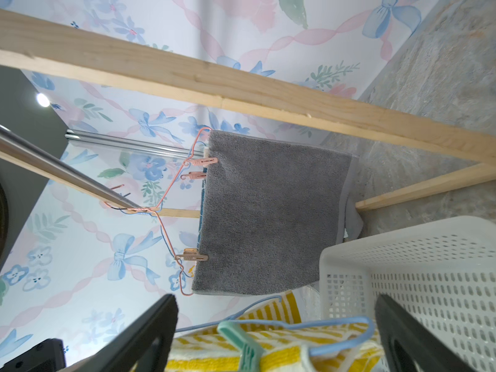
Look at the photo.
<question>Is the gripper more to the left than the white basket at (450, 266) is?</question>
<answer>Yes</answer>
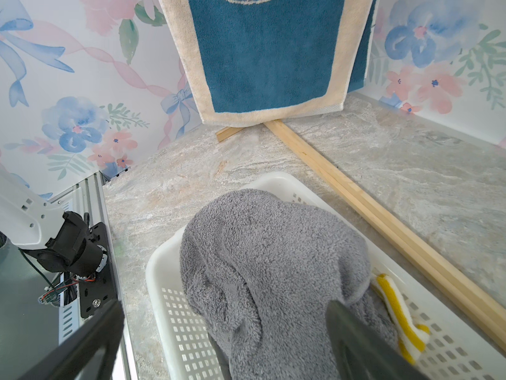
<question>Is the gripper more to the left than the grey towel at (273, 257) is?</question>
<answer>Yes</answer>
